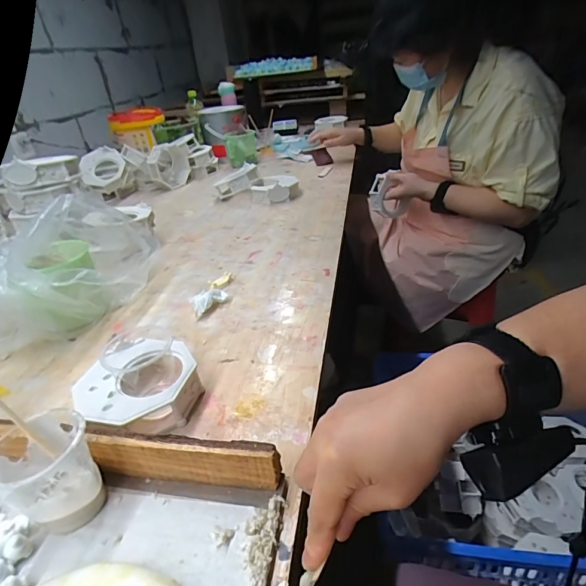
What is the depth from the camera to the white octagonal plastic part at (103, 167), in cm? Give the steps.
Edge pixels: (79, 170), (127, 170)
Real size across the line of sight ≈ 12.5 cm
Size in the image = 127 − 79 = 48 px
Focal length ≈ 390 px
Distance = focal length × real size / size in the image = 390 × 12.5 / 48 = 101.6 cm
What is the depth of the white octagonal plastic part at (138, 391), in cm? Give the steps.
Edge pixels: (70, 390), (204, 390)
Real size across the line of sight ≈ 13.9 cm
Size in the image = 204 − 70 = 134 px
Distance = focal length × real size / size in the image = 390 × 13.9 / 134 = 40.5 cm
